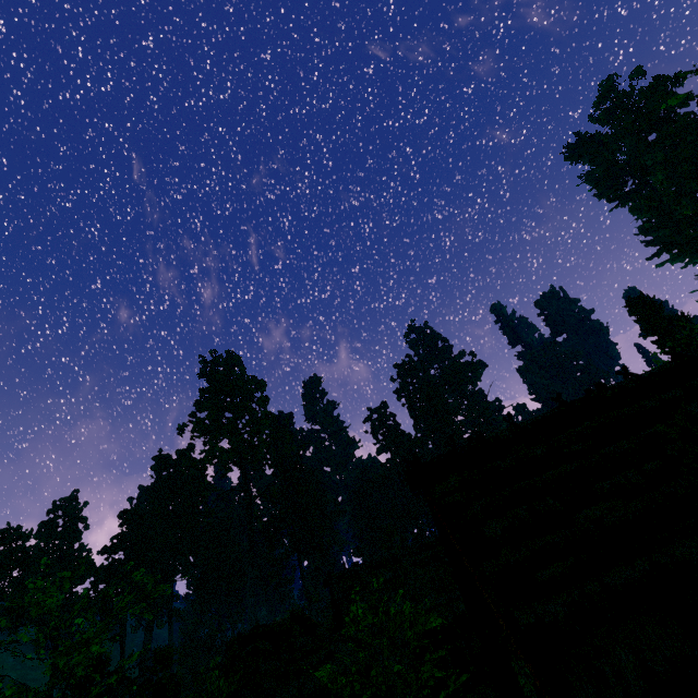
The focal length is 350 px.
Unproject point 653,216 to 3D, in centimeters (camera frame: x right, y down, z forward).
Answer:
(5776, -2511, 6612)

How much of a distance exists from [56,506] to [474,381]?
77.0 metres

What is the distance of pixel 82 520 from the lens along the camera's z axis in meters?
55.0

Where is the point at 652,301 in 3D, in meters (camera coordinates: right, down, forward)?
(34.43, -5.38, 39.56)

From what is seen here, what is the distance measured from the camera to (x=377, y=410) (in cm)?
7381

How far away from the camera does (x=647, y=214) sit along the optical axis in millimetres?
65062

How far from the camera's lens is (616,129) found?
6694 centimetres

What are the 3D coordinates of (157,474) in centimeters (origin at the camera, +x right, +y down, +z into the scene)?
(-3616, 2380, 6594)

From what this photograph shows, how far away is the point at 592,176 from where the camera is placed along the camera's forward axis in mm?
74875

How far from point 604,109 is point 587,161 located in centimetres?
1117

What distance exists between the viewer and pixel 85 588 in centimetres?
2377

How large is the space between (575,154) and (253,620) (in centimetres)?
10871

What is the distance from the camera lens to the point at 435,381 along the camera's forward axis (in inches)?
3076

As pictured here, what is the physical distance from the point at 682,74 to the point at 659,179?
57.1 meters

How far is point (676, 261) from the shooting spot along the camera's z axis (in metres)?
63.0

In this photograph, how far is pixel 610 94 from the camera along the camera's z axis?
6650 cm
